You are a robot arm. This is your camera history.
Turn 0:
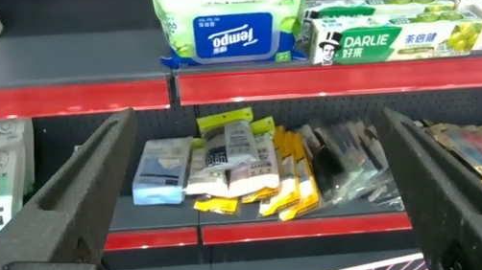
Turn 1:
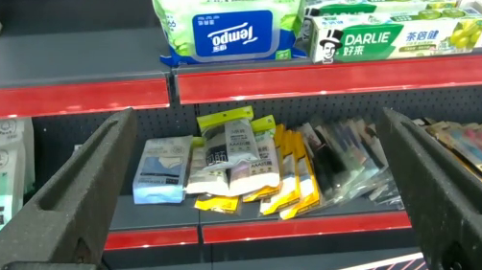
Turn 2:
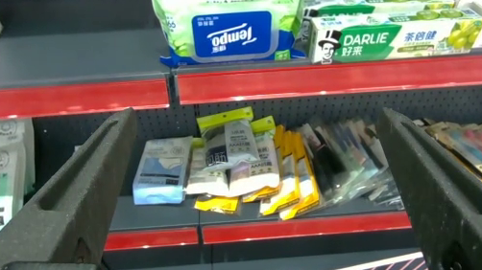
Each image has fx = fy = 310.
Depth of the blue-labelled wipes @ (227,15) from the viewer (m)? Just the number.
0.358
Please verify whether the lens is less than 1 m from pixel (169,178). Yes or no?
Yes
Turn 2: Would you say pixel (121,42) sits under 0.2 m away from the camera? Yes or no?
No
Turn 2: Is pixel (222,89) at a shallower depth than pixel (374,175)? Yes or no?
Yes
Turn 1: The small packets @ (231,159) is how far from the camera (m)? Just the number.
0.745
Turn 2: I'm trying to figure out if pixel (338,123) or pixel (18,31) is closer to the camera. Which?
pixel (18,31)
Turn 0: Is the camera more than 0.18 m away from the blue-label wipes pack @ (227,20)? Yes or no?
Yes
